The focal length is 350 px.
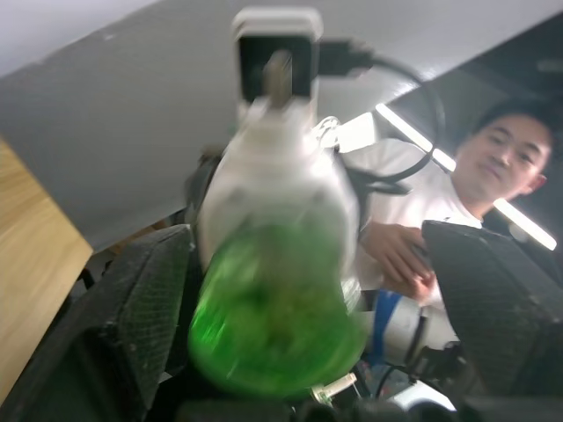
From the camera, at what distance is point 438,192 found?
33.52 inches

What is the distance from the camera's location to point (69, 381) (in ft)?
0.219

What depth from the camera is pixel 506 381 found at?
0.232 ft

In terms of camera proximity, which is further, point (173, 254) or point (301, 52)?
point (301, 52)

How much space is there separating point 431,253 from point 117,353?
8.7 cm

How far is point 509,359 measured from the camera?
0.230ft

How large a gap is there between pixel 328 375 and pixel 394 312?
308mm

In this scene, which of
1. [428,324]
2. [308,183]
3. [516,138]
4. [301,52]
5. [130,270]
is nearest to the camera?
[130,270]

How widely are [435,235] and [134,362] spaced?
8.5 centimetres

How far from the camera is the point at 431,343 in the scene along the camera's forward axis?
1.139 feet

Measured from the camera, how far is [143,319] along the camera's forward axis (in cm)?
7.3

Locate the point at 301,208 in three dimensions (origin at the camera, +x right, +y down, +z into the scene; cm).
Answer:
(0.8, -0.1, 12.0)

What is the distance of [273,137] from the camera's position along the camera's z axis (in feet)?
0.386

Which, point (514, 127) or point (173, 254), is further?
point (514, 127)

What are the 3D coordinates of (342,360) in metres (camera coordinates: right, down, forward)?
(0.017, 0.040, 0.093)

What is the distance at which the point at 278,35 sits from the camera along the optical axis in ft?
0.546

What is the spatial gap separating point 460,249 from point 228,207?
0.074m

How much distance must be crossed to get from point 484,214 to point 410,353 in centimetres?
65.0

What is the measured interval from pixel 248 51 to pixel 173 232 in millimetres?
112

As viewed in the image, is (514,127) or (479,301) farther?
(514,127)

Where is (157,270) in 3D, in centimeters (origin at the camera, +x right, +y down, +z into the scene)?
(-2.8, 1.4, 8.0)

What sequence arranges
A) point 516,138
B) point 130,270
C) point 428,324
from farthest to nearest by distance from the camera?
point 516,138, point 428,324, point 130,270

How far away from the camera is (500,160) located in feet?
2.621
